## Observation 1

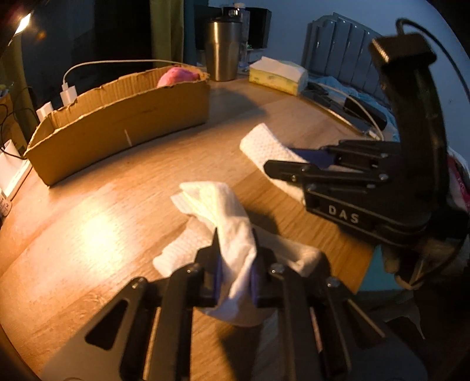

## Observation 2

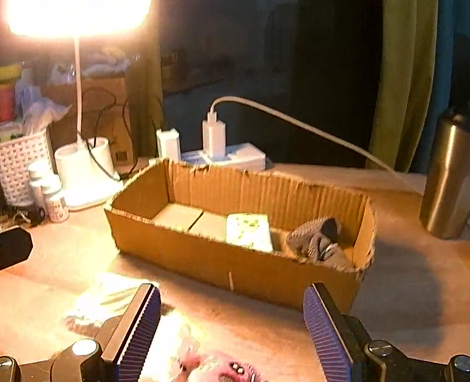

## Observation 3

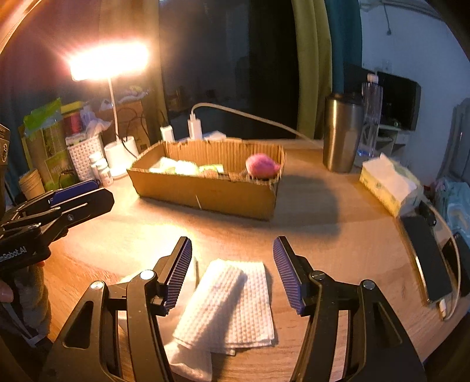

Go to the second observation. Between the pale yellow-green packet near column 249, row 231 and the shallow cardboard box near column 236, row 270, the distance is 7 cm.
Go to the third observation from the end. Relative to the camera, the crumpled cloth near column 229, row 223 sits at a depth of 10 cm.
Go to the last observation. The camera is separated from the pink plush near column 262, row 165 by 24 cm.
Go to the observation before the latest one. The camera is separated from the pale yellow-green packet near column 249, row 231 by 31 cm.
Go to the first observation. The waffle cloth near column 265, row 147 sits 18 cm from the camera.
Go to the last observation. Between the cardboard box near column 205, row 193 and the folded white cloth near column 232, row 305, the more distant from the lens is the cardboard box.
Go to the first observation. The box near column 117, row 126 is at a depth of 16 cm.
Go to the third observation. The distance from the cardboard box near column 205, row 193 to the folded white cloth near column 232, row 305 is 15 cm.
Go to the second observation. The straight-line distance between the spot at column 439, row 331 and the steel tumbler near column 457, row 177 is 18 cm.
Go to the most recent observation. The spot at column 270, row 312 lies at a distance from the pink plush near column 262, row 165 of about 18 cm.
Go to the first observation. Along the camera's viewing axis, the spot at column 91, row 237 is 12 cm out.
